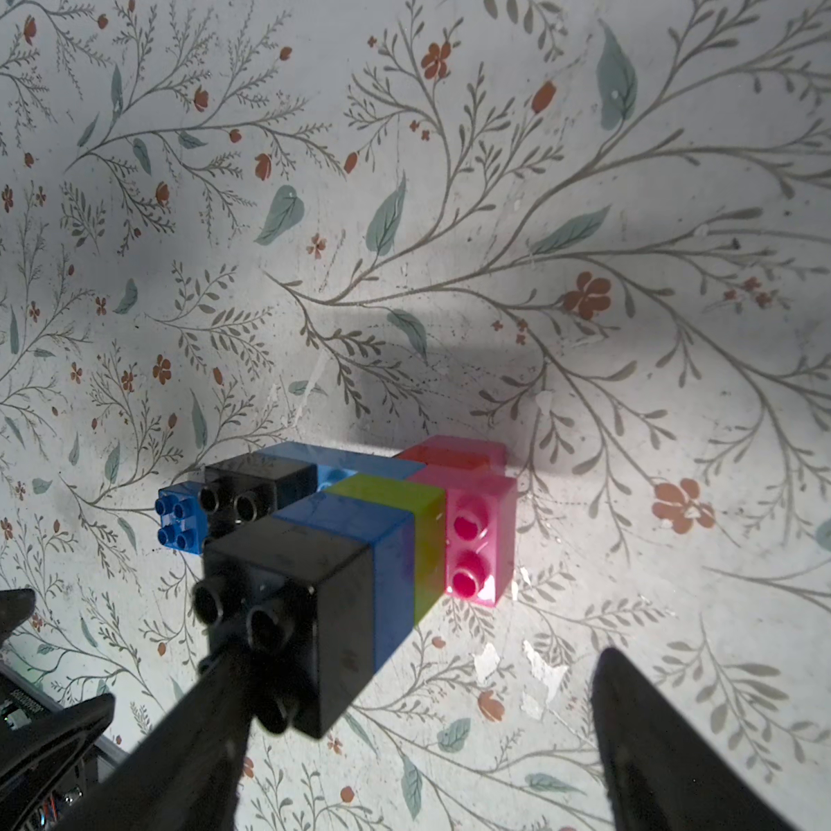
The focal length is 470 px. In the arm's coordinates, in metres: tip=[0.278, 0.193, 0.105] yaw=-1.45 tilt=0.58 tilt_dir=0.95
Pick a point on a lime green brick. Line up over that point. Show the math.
Lime green brick: at (415, 497)
Going straight down, the gripper lands at: (500, 581)
Gap right in the image ~ -0.020 m
Gap up in the image ~ 0.025 m
Image right, in the arm's axes = (cos(yaw), sin(yaw)) = (cos(-1.45), sin(-1.45)) = (0.121, -0.993)
Image up, in the arm's axes = (-sin(yaw), cos(yaw)) = (0.993, 0.121)
Move = gap right * image right + gap up * image up = -0.020 * (0.121, -0.993) + 0.025 * (0.993, 0.121) = (0.022, 0.023) m
Goal = tip + move = (0.278, 0.193) + (0.022, 0.023) = (0.300, 0.216) m
Length of the move = sqrt(0.022**2 + 0.023**2) = 0.032 m
Lined up to begin with (within 0.02 m)? 0.032 >= 0.02, so no
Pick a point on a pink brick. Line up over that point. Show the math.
Pink brick: at (480, 494)
Going straight down, the gripper lands at: (500, 581)
Gap right in the image ~ -0.005 m
Gap up in the image ~ 0.024 m
Image right, in the arm's axes = (cos(yaw), sin(yaw)) = (cos(-1.45), sin(-1.45)) = (0.121, -0.993)
Image up, in the arm's axes = (-sin(yaw), cos(yaw)) = (0.993, 0.121)
Move = gap right * image right + gap up * image up = -0.005 * (0.121, -0.993) + 0.024 * (0.993, 0.121) = (0.023, 0.008) m
Goal = tip + move = (0.278, 0.193) + (0.023, 0.008) = (0.301, 0.201) m
Length of the move = sqrt(0.023**2 + 0.008**2) = 0.024 m
Lined up to begin with (within 0.02 m)? 0.024 >= 0.02, so no
